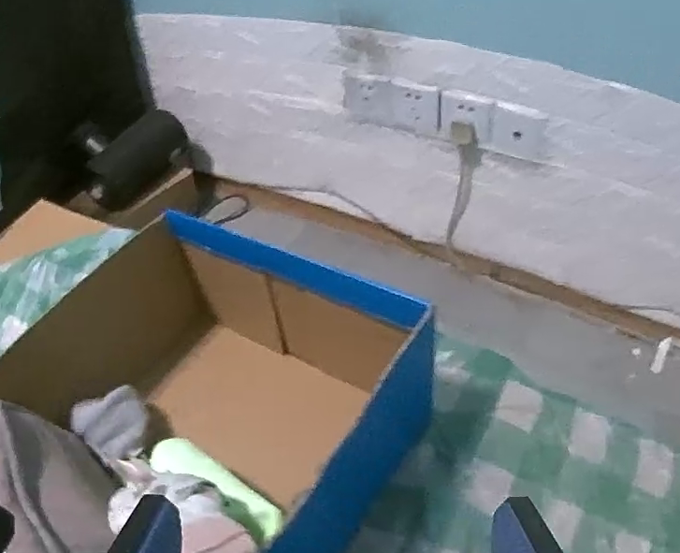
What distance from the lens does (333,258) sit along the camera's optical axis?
43.32 inches

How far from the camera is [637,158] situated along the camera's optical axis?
2.421 feet

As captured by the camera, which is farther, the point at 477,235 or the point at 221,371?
the point at 477,235

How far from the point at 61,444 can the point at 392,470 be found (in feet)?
0.69

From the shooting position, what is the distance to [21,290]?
525mm

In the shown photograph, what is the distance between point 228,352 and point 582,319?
2.287 ft

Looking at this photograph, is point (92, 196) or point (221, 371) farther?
point (92, 196)

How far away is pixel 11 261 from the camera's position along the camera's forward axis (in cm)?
54.2

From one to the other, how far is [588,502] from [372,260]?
779 millimetres

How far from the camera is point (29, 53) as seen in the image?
0.90 meters

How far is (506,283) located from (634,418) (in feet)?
1.09

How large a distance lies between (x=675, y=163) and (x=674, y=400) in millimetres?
377

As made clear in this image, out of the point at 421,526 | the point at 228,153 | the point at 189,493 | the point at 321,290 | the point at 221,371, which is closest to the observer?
the point at 189,493

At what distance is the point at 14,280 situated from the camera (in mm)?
528

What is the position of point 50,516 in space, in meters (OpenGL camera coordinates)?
(-0.164, -0.129, -0.275)

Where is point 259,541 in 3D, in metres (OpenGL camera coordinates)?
(-0.042, -0.135, -0.273)

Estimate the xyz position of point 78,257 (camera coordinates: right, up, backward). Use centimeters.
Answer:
(-26.3, 2.5, -54.2)

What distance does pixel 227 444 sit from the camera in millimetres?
394

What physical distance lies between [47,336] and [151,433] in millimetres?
109

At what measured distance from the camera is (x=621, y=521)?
321mm

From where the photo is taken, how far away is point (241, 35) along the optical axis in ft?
3.21

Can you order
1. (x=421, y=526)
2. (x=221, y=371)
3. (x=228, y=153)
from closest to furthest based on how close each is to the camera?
1. (x=421, y=526)
2. (x=221, y=371)
3. (x=228, y=153)

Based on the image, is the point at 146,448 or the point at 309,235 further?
the point at 309,235
